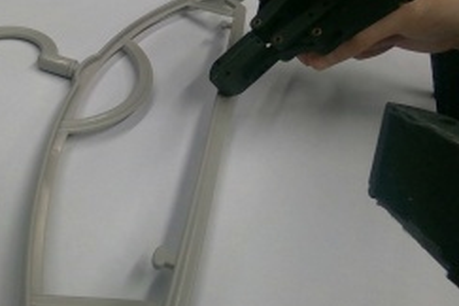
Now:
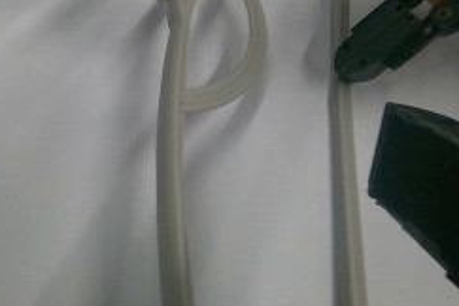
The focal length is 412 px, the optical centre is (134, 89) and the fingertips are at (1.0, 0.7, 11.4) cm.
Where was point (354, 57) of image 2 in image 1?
[221, 69]
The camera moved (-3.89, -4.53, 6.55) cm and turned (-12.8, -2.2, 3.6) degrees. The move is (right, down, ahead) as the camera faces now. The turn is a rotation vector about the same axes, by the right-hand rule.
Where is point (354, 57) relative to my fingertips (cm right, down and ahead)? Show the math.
Match in image 1: (221, 69)
Lens distortion: small
Without the rotation = (221, 69) rotated by (12.8, 2.2, -3.6) degrees = (237, -33)
Parallax in x = 237 - 354 = -117 px
Pixels from centre = 237 - 134 = 103 px
Depth = (focal length * move right - pixels from centre * move ahead) / parallax = (412 * (-3.89) - 103 * 6.55) / (-117) = (-1602.68 - 674.65) / (-117) = -2277.33 / (-117) = 19.5 cm
Right of the camera = (x - centre x) * depth / focal length = (354 - 134) * 19.5 / 412 = 10.4 cm
Down from the camera = (y - centre y) * depth / focal length = (57 - 89) * 19.5 / 412 = -1.5 cm
Offset = (right, down, depth) - fingertips = (10.4, -1.5, 19.5) - (1.0, 0.7, 11.4) = (9.4, -2.2, 8.1) cm
Between the fingers? no
